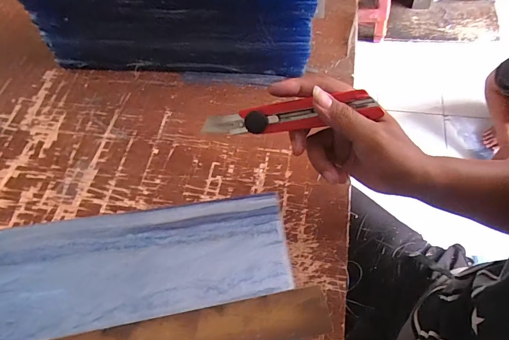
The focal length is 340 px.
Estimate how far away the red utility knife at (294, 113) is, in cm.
32.8
